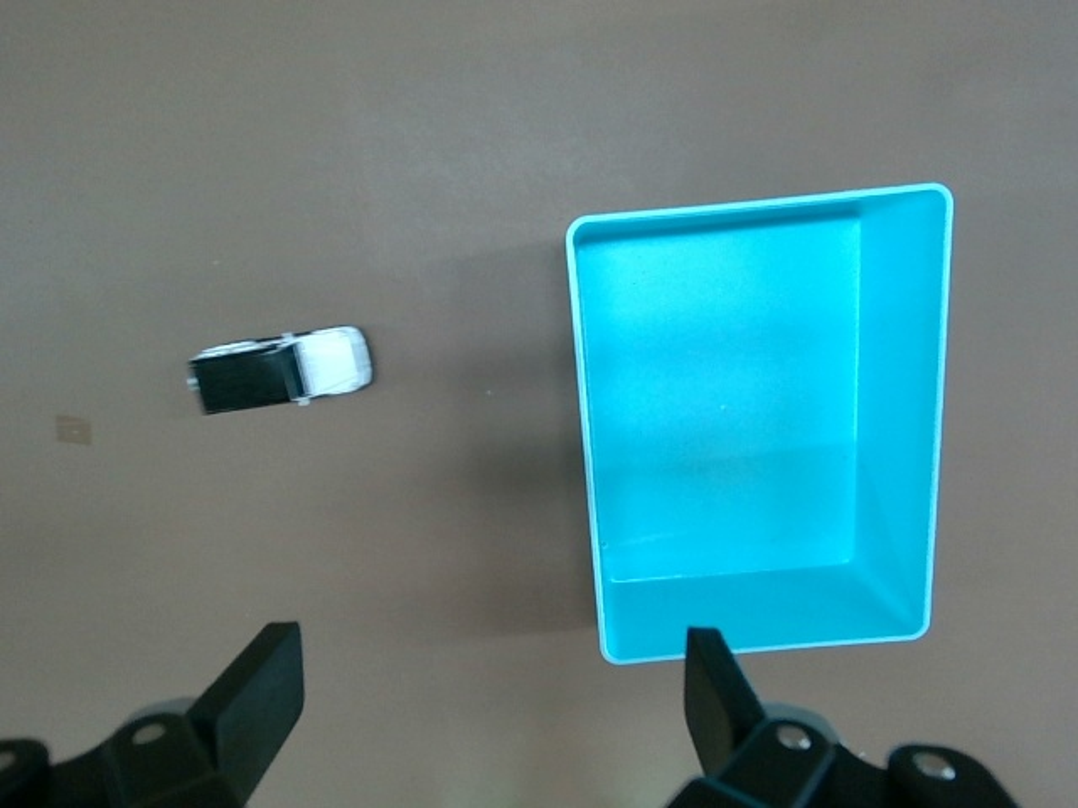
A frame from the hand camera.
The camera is 522 millimetres above the tabletop.
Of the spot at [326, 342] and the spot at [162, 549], the spot at [326, 342] is higher.
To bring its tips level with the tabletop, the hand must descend 377 millimetres.
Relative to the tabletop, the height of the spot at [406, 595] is 0 millimetres.
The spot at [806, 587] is 26 millimetres above the tabletop.
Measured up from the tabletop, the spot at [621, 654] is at 96 millimetres.
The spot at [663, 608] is 41 millimetres above the tabletop.
